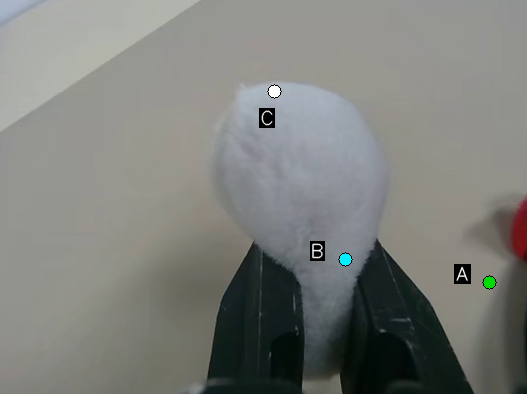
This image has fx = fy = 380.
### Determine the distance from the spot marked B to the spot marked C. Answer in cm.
3.4

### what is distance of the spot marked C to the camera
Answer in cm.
7.1

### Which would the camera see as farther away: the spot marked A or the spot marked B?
spot marked A

